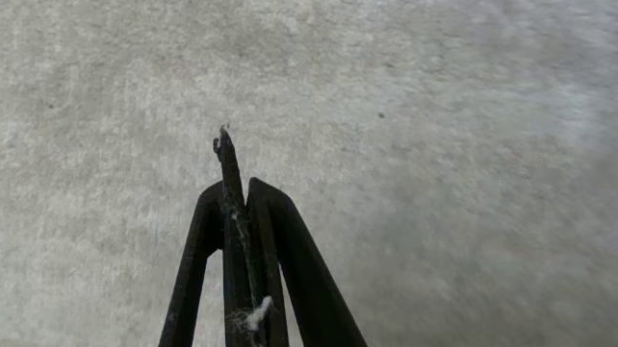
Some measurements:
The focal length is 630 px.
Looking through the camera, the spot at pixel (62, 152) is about 13 in away.
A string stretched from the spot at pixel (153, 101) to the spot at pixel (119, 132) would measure 1 in.
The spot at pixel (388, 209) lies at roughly 13 in from the camera.
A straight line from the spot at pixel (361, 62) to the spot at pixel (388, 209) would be 3 in long.
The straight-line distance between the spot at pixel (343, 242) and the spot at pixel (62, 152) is 6 in.
